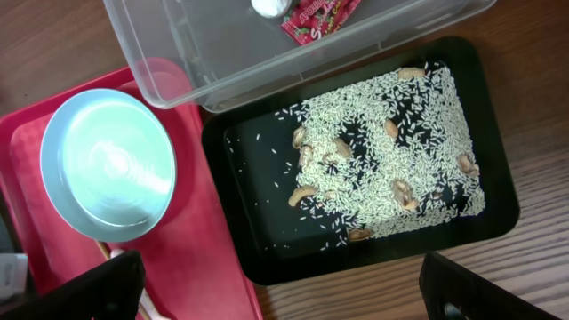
Question: depth from camera for point [299, 284]
(Unit: centimetres) Spell it out.
Answer: Thirty-three centimetres

Question: Is there a black tray in view? Return a boolean.
Answer: True

